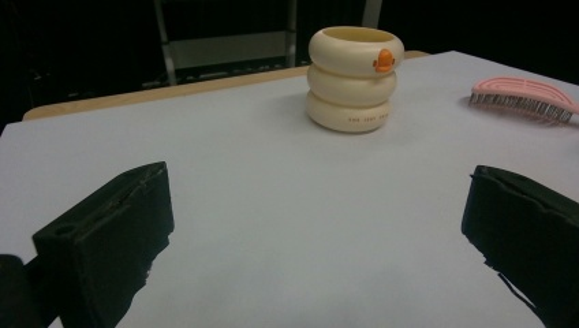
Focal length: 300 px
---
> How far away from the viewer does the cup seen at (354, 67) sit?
approximately 12 inches
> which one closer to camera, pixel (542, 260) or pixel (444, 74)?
pixel (542, 260)
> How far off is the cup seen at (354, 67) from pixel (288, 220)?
approximately 7 inches
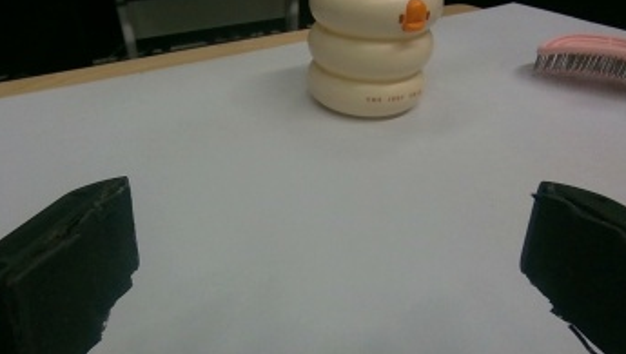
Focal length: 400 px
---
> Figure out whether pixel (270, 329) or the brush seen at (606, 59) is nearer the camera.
pixel (270, 329)
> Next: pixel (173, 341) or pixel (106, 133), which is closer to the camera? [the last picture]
pixel (173, 341)
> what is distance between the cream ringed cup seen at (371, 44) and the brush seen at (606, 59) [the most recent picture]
approximately 10 inches
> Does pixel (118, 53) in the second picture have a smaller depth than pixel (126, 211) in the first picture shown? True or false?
false
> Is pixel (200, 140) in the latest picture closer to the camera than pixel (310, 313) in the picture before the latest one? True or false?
false
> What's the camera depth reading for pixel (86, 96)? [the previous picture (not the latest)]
approximately 62 inches
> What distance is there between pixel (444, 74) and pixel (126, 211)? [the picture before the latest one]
approximately 23 inches
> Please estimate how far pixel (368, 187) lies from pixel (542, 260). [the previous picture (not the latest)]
approximately 8 inches
